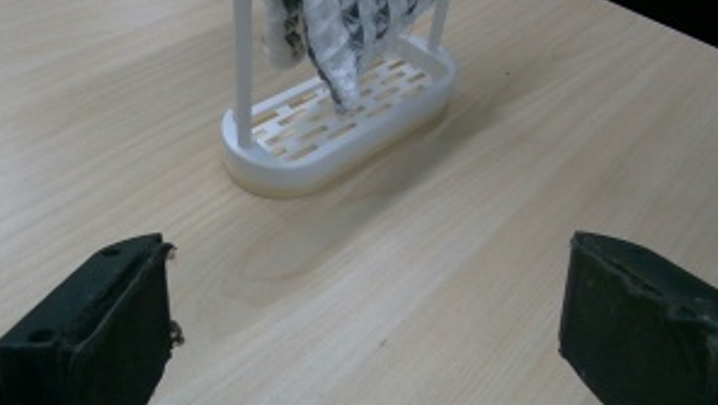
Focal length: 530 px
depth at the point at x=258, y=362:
0.223 meters
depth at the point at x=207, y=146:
0.307 meters
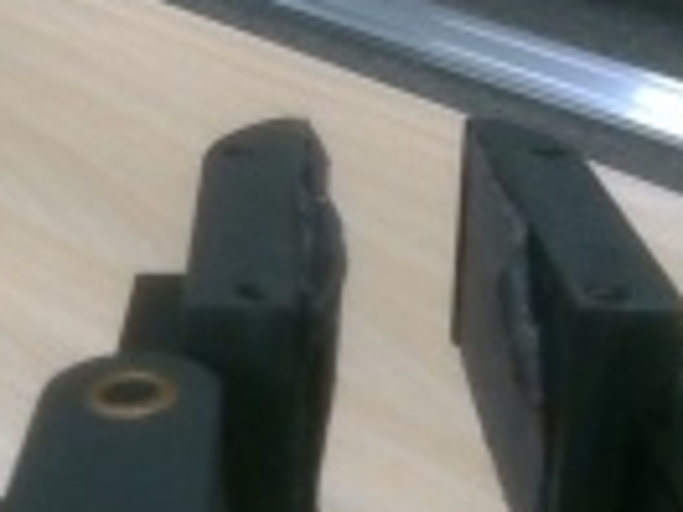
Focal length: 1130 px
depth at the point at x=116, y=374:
0.069 meters
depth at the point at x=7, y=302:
0.388 meters
